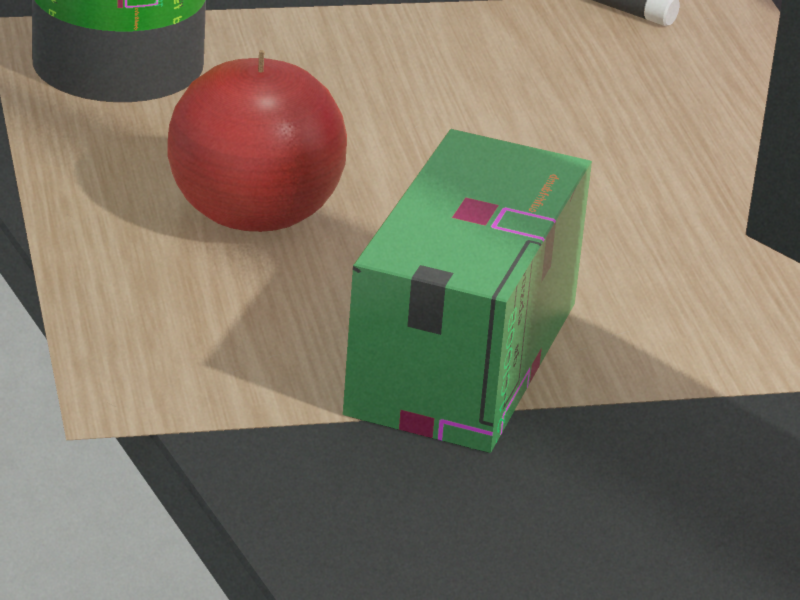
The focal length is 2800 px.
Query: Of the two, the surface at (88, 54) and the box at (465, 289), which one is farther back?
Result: surface at (88, 54)
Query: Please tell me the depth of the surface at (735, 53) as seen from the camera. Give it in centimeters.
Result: 150
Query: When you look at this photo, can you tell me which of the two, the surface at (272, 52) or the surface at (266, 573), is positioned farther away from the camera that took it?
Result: surface at (272, 52)
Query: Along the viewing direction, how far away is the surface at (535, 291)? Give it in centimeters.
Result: 118
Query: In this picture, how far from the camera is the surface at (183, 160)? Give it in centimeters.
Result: 127
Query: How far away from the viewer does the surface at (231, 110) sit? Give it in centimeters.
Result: 126
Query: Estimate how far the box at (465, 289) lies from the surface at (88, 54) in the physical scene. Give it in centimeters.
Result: 34
